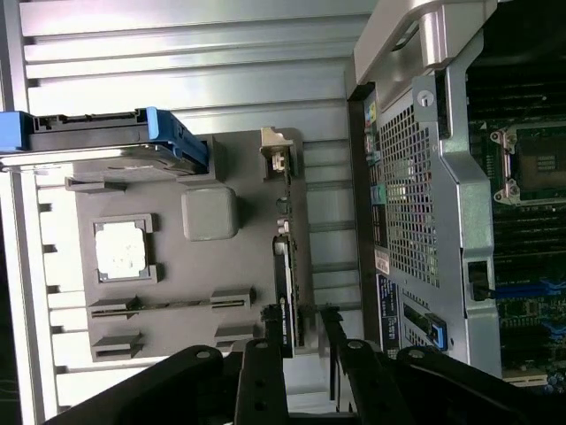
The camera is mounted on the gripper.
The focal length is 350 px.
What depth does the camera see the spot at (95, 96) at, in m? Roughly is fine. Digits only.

0.33

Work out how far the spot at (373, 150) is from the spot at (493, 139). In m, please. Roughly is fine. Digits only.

0.12

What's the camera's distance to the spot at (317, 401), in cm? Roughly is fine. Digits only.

34

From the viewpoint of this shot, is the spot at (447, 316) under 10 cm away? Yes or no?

no

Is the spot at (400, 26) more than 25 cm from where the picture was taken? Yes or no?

no

